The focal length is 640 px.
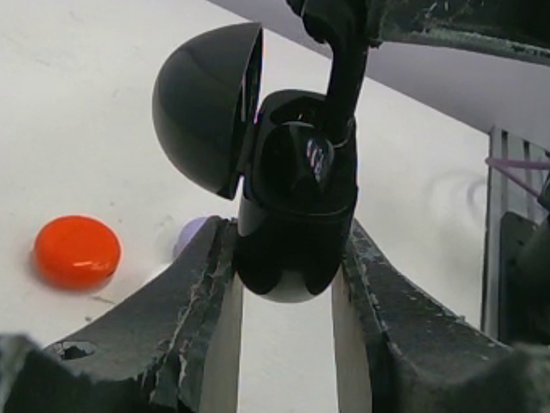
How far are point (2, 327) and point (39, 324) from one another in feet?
0.061

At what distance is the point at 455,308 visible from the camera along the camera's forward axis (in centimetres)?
47.9

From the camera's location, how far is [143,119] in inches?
20.80

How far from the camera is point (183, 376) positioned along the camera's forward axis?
0.073 metres

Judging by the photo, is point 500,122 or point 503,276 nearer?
point 503,276

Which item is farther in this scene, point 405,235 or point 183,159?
point 405,235

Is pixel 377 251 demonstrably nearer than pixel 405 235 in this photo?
Yes

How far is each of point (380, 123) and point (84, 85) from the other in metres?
0.308

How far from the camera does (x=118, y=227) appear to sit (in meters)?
0.422

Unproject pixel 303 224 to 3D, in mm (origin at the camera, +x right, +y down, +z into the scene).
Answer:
(5, 3, 110)

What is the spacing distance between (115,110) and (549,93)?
52.5 cm

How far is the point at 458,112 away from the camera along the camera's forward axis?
800 mm

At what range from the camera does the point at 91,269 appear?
1.203 ft

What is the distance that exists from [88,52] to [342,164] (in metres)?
0.520

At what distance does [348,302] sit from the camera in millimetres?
101

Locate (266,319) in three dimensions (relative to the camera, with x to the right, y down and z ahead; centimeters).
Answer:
(-0.5, 7.0, 40.5)

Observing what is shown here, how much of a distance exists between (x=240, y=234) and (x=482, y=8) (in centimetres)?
6.6

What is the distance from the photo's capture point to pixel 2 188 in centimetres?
41.3

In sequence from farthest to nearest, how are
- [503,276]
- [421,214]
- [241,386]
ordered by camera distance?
[421,214], [503,276], [241,386]

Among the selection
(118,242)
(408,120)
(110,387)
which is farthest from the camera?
(408,120)

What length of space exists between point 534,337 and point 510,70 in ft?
1.287

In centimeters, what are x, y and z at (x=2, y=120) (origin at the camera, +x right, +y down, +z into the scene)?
(-20.0, -6.3, 46.4)

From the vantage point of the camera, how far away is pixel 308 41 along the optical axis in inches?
30.89
